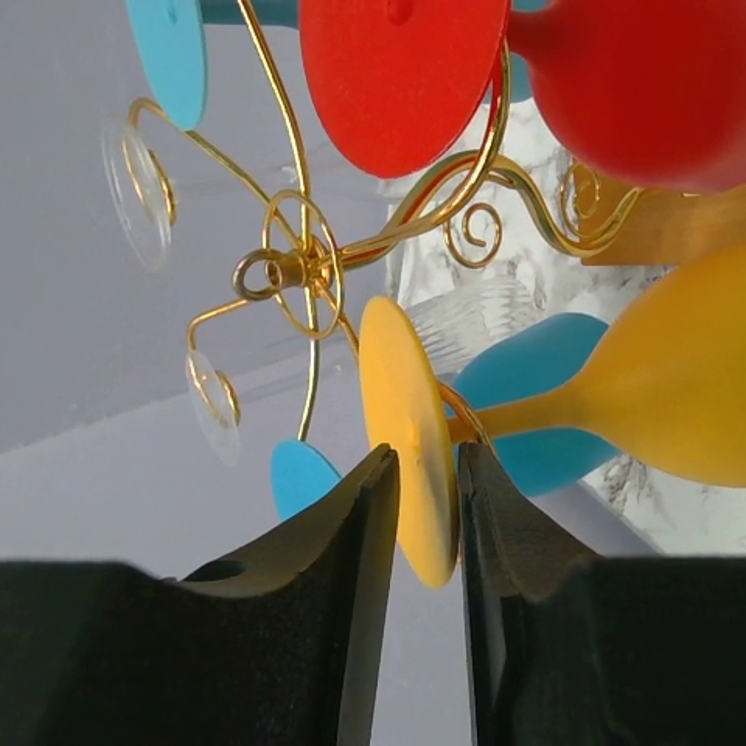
### Looking at this photo, what's the depth of the disc at pixel x=401, y=404?
[A] 26.6 cm
[B] 16.0 cm
B

### Could you tell me how far to the left or right the disc at pixel x=401, y=404 is from the fingers, in centimetres?
Left by 0.7 cm.

